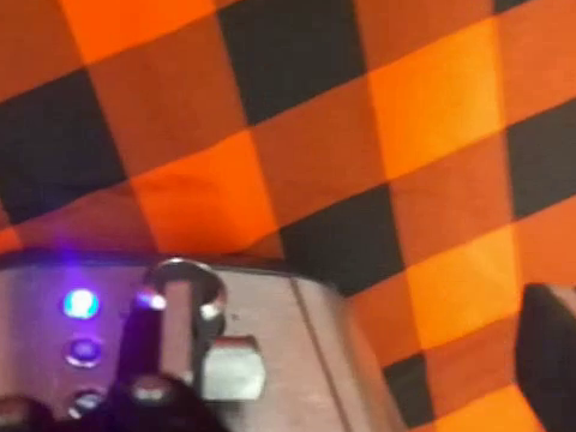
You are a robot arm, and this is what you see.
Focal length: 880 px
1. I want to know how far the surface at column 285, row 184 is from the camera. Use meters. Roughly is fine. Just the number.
0.29
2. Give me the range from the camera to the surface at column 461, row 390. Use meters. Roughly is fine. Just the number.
0.36
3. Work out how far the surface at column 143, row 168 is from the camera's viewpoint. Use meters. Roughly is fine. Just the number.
0.27
